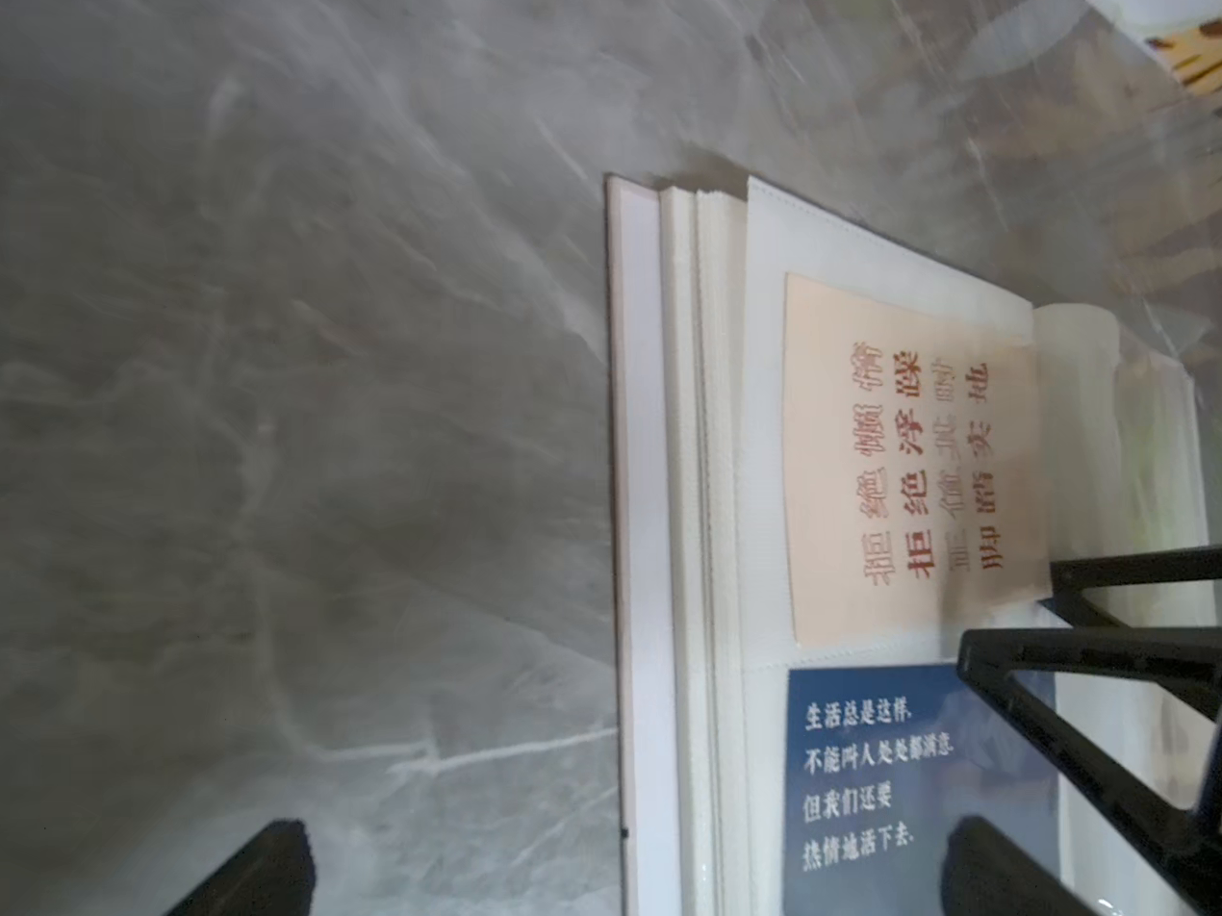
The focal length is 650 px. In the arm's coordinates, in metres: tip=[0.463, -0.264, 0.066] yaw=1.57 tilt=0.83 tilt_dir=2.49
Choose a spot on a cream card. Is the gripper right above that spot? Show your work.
Cream card: pixel (917, 522)
Spot straight below the gripper: (492, 787)
Offset right in the picture: about 0.144 m
Offset up in the picture: about 0.060 m
Picture right, in the arm's axes = (cos(yaw), sin(yaw)) = (cos(1.57), sin(1.57)) = (0.001, 1.000)
Picture up, in the arm's axes = (-sin(yaw), cos(yaw)) = (-1.000, 0.001)
Move = offset right * picture right + offset up * picture up = 0.144 * (0.001, 1.000) + 0.060 * (-1.000, 0.001) = (-0.060, 0.144) m
Goal = tip + move = (0.463, -0.264) + (-0.060, 0.144) = (0.403, -0.120) m
Distance to move = sqrt((-0.060)^2 + 0.144^2) = 0.156 m
Lined up (within 0.02 m)? 0.156 >= 0.02, so no
